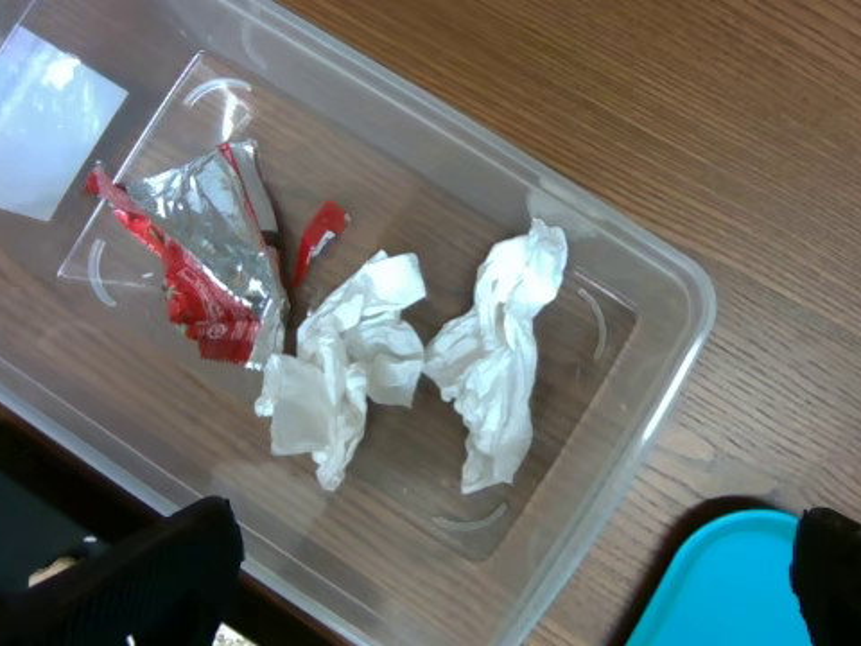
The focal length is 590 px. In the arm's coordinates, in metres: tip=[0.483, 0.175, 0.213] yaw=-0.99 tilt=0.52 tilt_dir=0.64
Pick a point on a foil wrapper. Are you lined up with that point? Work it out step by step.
Foil wrapper: at (196, 209)
Going straight down, the gripper lands at: (529, 421)
Error right in the picture ≈ -0.181 m
Error up in the picture ≈ 0.109 m
Picture right, in the arm's axes = (cos(yaw), sin(yaw)) = (cos(-0.99), sin(-0.99)) = (0.549, -0.836)
Picture up, in the arm's axes = (-sin(yaw), cos(yaw)) = (0.836, 0.549)
Move = error right * picture right + error up * picture up = -0.181 * (0.549, -0.836) + 0.109 * (0.836, 0.549) = (-0.008, 0.211) m
New position = tip + move = (0.483, 0.175) + (-0.008, 0.211) = (0.475, 0.386) m
Distance to move = sqrt((-0.008)^2 + 0.211^2) = 0.211 m
Lined up (within 0.02 m)? 0.211 >= 0.02, so no
